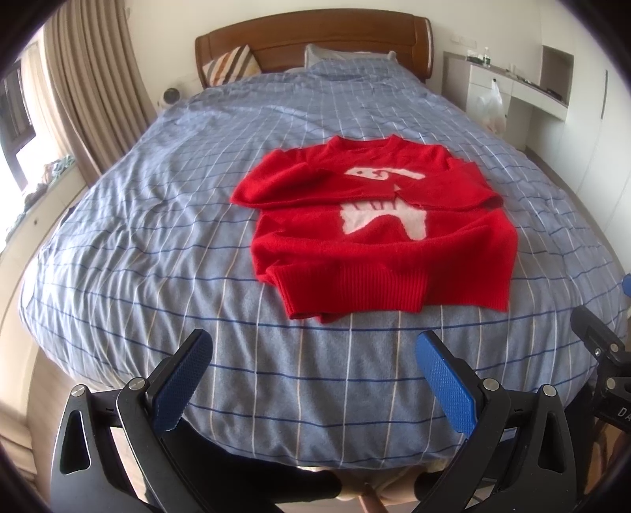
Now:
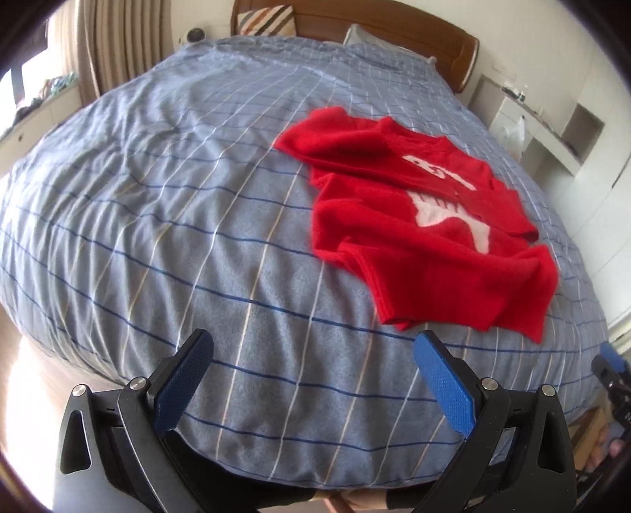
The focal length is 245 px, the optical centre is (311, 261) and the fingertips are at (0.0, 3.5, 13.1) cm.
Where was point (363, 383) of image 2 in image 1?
[302, 368]
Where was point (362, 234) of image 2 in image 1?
[288, 256]
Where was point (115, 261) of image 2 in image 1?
[135, 309]
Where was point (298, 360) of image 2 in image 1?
[252, 356]
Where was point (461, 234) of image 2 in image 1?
[391, 228]
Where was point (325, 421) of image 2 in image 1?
[284, 402]
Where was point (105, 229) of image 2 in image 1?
[125, 289]
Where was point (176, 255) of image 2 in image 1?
[172, 299]
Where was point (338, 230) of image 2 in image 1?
[270, 258]
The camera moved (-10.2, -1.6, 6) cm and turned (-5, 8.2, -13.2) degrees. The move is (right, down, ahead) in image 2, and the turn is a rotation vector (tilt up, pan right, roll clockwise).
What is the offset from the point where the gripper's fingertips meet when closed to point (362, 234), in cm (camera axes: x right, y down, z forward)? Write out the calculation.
Same point in image 1: (288, 256)
Lens distortion: small
With the camera's turn undone = (288, 256) rotated by (5, -8.2, 13.2) degrees = (256, 225)
Shift in x = 256 - 362 = -106 px
Pixels from centre = 256 - 311 = -55 px
Depth = (focal length × move right - pixels from centre × move ahead) / shift = (245 × (-10.2) - (-55) × 6) / (-106) = (-2499 - (-330)) / (-106) = -2169 / (-106) = 20.5 cm
Right of the camera = (x - centre x) × depth / focal length = (362 - 311) × 20.5 / 245 = 4.3 cm
Down from the camera = (y - centre y) × depth / focal length = (234 - 261) × 20.5 / 245 = -2.3 cm
From the fingertips = (right, down, depth) - fingertips = (4.3, -2.3, 20.5) - (0.0, 3.5, 13.1) = (4.3, -5.8, 7.4) cm
Between the fingers? no
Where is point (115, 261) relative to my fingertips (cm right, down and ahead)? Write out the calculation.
Same point in image 1: (135, 309)
Lens distortion: too large to triangulate
Depth by eye ≈ 16.4 cm
Right of the camera ≈ -17.3 cm
Down from the camera ≈ -0.1 cm
From the fingertips = (right, down, depth) - fingertips = (-17.3, -0.1, 16.4) - (0.0, 3.5, 13.1) = (-17.3, -3.6, 3.3) cm
Between the fingers? no
